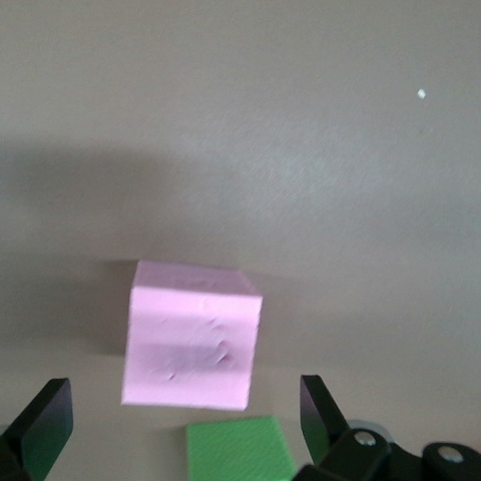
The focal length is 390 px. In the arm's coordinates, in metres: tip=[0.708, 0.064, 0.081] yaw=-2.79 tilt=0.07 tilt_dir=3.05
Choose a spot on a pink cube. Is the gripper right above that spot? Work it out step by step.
Pink cube: pixel (191, 335)
Going straight down, the gripper lands at: (185, 353)
Offset right in the image ≈ 0.003 m
Offset up in the image ≈ 0.011 m
Image right, in the arm's axes = (cos(yaw), sin(yaw)) = (cos(-2.79), sin(-2.79)) = (-0.939, -0.344)
Image up, in the arm's axes = (-sin(yaw), cos(yaw)) = (0.344, -0.939)
Move = offset right × image right + offset up × image up = 0.003 × (-0.939, -0.344) + 0.011 × (0.344, -0.939) = (0.001, -0.011) m
Target = tip + move = (0.708, 0.064) + (0.001, -0.011) = (0.709, 0.053) m
Distance to move = √(0.001² + (-0.011)²) = 0.011 m
Lined up (within 0.02 m)? 0.011 < 0.02, so yes
